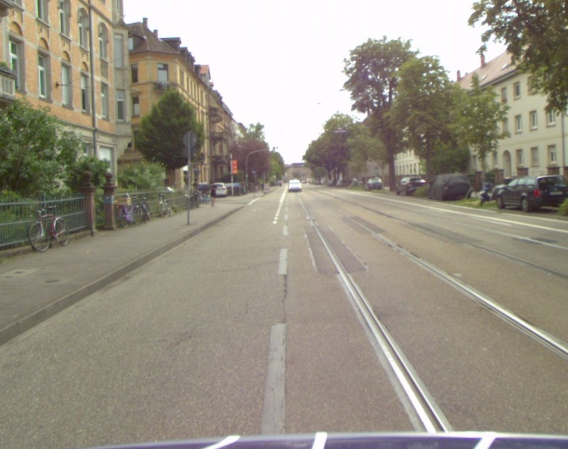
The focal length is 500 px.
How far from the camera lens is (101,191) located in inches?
641

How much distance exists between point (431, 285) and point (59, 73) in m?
25.1

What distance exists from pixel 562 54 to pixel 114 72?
93.3 feet

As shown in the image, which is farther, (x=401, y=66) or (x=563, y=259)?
(x=401, y=66)

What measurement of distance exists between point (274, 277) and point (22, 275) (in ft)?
15.8

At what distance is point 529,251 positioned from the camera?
9.70m

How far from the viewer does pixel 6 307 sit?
7.43 meters

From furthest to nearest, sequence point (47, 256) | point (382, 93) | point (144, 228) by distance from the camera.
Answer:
1. point (382, 93)
2. point (144, 228)
3. point (47, 256)

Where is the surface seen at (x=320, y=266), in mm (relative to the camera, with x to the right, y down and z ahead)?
(749, 791, 9630)

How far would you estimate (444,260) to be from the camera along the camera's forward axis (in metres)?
8.97

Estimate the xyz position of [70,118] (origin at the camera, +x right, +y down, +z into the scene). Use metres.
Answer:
(-11.39, -5.81, 27.59)

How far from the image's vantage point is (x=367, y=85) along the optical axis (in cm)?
4344

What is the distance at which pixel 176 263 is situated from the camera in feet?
37.4

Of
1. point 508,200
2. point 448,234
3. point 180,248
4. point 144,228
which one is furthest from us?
point 508,200

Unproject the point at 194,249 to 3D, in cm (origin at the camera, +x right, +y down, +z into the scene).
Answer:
(-228, 64, 1347)

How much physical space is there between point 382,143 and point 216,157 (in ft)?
102

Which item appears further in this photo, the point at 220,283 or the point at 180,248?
the point at 180,248

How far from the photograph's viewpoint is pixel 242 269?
32.1 ft

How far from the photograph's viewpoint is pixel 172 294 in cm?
812

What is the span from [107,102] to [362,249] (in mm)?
27334

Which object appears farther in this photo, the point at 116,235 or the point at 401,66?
the point at 401,66

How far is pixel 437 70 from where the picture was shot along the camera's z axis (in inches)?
1402

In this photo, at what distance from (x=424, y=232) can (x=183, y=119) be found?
2907 cm
